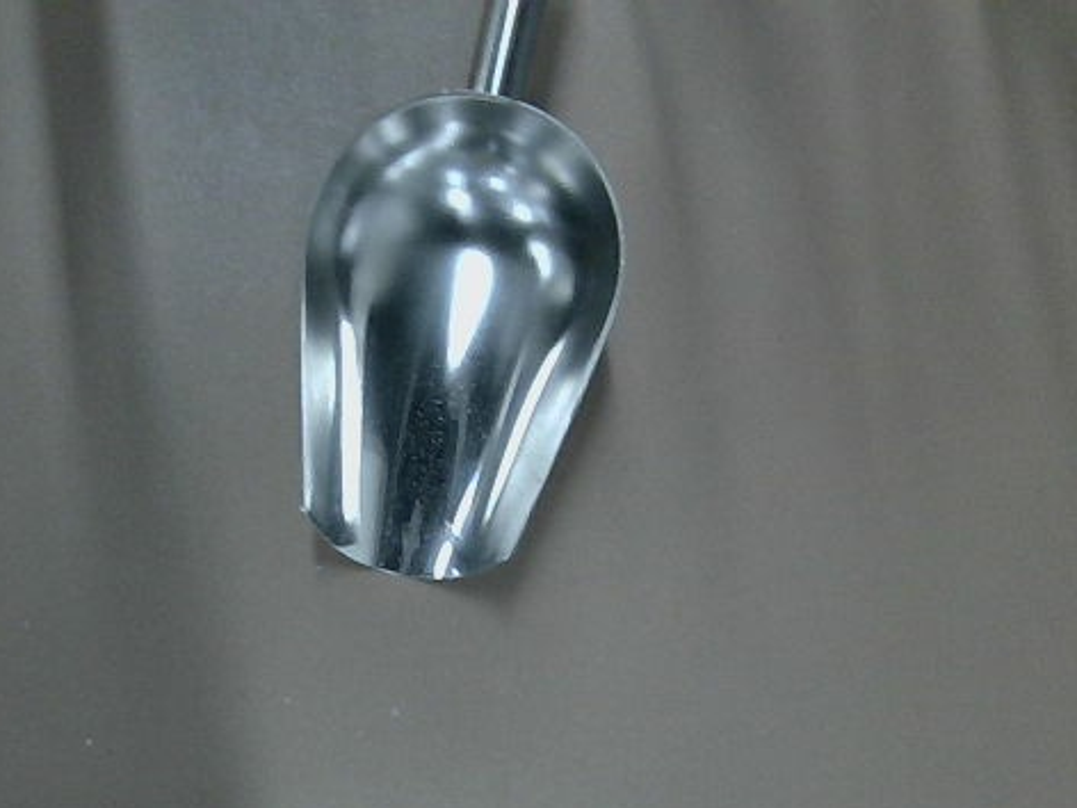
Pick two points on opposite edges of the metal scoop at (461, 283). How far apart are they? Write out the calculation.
Actual size ≈ 14.9 cm
Endpoints: (454, 579), (466, 90)
Size in the image = √((466 - 454)² + (579 - 90)²) = 489 px
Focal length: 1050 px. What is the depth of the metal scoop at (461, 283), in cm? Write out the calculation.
Depth = focal length × actual size / size in the image = 1050 × 14.9 / 489 = 32.0 cm
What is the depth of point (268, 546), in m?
0.352
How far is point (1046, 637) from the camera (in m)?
0.355
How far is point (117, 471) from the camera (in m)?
0.352
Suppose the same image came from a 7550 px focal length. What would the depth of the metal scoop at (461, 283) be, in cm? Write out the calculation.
Depth = focal length × actual size / size in the image = 7550 × 14.9 / 489 = 230.1 cm
